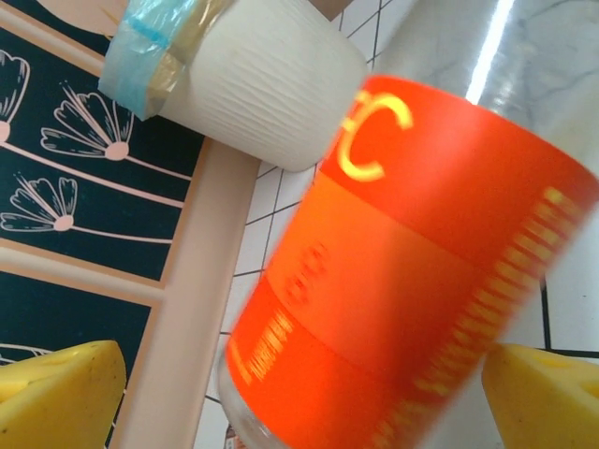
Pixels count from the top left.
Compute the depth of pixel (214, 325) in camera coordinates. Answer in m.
0.663 m
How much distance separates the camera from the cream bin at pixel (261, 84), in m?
0.469 m
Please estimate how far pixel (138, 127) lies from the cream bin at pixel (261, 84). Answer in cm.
30.6 cm
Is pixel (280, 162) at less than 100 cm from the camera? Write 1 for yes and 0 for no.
1
